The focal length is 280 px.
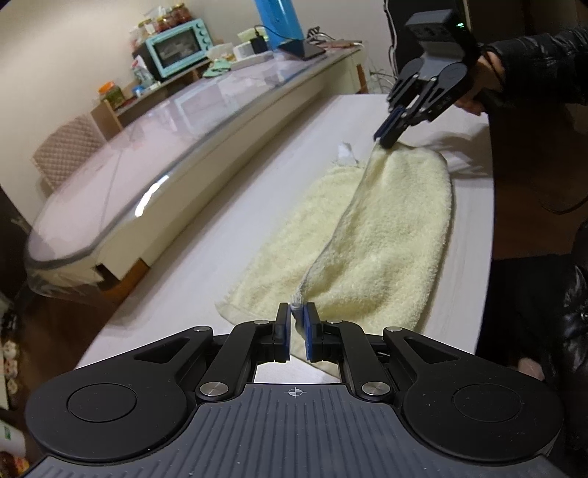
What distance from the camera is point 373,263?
23.2cm

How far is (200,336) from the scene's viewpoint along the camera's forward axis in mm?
86

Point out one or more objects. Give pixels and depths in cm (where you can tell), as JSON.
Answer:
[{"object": "teal toaster oven", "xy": [176, 52], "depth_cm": 129.2}, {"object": "white table", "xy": [227, 221], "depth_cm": 37.4}, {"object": "pale yellow towel", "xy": [386, 235], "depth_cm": 25.4}, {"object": "long glass-topped counter", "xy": [154, 154]}]

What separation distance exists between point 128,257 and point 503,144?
1.91m

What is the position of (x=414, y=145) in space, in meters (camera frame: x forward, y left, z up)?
(0.369, -0.181, 0.146)

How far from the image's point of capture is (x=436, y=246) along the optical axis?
0.23 meters

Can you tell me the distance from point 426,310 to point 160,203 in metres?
0.34

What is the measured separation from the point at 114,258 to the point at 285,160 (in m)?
0.30

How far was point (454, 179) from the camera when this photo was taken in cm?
29.7

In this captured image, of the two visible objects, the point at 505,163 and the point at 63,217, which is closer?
the point at 63,217

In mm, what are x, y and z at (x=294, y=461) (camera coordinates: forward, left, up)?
(37, 0, -39)

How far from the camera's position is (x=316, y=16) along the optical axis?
865mm

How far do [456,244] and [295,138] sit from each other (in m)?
0.35

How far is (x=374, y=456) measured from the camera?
37 mm

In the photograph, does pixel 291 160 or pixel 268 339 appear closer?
pixel 268 339

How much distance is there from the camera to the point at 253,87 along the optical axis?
0.53m

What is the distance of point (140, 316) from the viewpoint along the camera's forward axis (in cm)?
29.7

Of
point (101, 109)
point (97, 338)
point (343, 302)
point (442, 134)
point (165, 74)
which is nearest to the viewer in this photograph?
point (343, 302)
